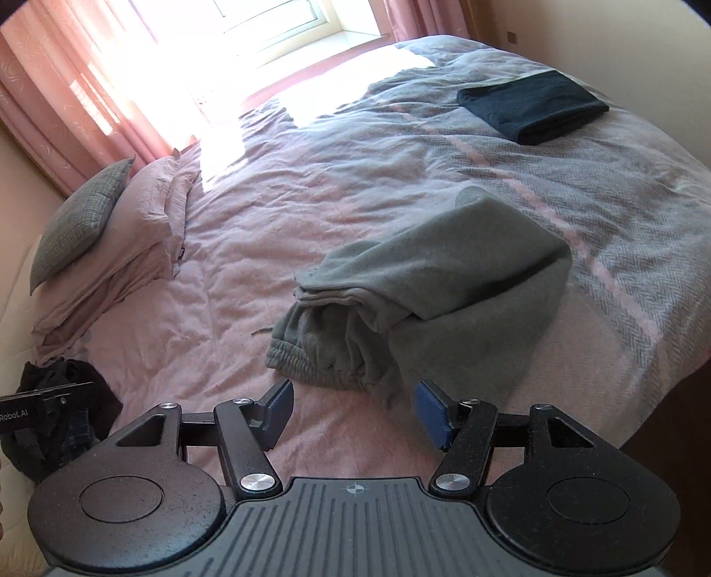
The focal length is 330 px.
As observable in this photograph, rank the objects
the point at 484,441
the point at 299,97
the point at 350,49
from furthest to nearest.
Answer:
the point at 350,49, the point at 299,97, the point at 484,441

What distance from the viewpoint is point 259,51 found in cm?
193.3

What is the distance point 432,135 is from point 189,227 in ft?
2.264

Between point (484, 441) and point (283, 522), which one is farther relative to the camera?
point (484, 441)

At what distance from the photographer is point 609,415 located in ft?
1.004

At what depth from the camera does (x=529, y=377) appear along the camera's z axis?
36.4 cm

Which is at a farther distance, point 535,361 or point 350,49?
point 350,49

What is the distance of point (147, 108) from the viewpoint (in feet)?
4.180

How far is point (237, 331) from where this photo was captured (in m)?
0.589

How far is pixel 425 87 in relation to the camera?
0.808m

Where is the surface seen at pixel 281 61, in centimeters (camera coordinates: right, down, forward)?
(-53.1, -174.9, 182.2)

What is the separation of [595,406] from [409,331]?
0.260 meters

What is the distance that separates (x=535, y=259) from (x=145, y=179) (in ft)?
3.294

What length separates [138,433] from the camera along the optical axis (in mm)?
70

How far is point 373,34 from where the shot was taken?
157.6 cm

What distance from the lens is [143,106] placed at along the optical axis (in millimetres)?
1250

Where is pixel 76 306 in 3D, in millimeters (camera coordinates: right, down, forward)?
(-855, -1, 741)

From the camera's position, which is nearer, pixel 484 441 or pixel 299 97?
pixel 484 441

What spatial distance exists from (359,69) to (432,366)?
1.168 metres

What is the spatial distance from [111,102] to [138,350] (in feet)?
4.805

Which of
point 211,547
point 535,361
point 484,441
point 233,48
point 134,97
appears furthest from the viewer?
point 233,48

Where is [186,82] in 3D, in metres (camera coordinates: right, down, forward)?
(-0.896, -1.194, 1.278)

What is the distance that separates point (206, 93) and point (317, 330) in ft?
7.688
